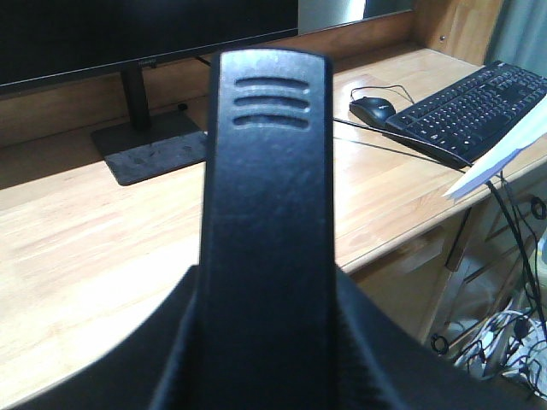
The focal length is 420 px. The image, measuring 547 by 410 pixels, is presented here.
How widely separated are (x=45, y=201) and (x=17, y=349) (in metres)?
0.242

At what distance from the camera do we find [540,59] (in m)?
1.264

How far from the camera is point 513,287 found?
1.152m

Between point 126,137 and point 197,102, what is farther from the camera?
point 197,102

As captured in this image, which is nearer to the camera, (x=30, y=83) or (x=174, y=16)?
(x=30, y=83)

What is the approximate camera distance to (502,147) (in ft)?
1.450

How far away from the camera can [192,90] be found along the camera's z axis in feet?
2.809

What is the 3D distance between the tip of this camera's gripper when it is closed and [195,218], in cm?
46.0

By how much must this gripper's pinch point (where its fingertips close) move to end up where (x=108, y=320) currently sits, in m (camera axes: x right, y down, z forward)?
(-0.160, 0.110, 0.316)

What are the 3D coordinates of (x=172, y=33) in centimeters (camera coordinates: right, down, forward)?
(-12.8, -21.5, 59.7)

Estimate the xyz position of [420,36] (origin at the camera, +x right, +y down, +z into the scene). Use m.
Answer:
(0.419, -0.396, 1.122)

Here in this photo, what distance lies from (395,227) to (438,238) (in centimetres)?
12.0

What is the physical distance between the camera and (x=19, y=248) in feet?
1.700

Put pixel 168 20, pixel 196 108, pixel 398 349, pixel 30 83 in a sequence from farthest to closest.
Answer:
pixel 196 108
pixel 168 20
pixel 30 83
pixel 398 349

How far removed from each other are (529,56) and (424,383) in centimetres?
150.8

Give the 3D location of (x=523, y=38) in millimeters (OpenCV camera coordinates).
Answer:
(791, -446, 1281)

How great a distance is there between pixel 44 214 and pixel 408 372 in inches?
23.19

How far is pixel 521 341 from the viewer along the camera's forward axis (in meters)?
1.139

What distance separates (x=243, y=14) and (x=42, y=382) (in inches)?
21.21

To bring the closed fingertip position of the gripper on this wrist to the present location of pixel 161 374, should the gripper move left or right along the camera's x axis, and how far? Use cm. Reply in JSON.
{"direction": "left", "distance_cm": 1.9}

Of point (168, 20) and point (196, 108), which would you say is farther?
point (196, 108)

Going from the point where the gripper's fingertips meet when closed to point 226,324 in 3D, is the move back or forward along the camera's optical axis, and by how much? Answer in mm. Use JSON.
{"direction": "back", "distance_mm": 31}

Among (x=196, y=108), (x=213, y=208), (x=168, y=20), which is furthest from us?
(x=196, y=108)

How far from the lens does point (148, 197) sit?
60.2cm

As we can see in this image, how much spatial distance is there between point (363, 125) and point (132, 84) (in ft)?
1.351

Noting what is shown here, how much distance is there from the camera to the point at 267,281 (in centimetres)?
9.3

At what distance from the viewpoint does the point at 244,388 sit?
0.276ft
